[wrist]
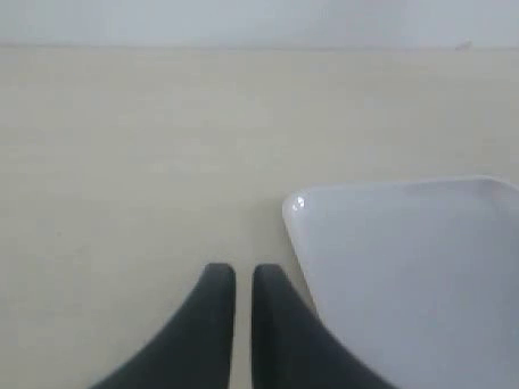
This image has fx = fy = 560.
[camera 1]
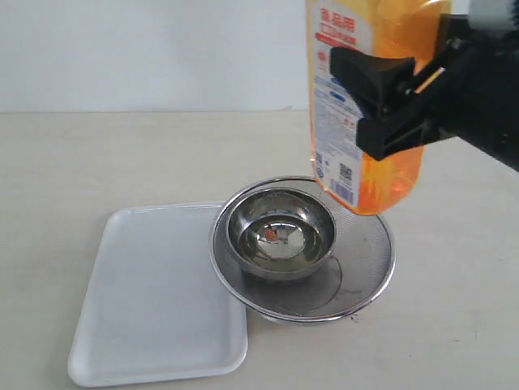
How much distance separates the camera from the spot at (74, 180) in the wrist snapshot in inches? 17.2 inches
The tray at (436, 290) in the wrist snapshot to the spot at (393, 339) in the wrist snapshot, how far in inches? 2.1 inches
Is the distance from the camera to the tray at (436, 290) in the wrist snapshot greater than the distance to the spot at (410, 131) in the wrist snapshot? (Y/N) N
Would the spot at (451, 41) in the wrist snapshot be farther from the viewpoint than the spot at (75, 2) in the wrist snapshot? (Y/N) Y
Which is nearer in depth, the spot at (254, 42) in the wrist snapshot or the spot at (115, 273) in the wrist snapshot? the spot at (115, 273) in the wrist snapshot
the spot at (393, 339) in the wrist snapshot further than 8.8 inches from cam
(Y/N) Y
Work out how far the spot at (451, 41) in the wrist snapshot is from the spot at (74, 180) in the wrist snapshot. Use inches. 19.4 inches
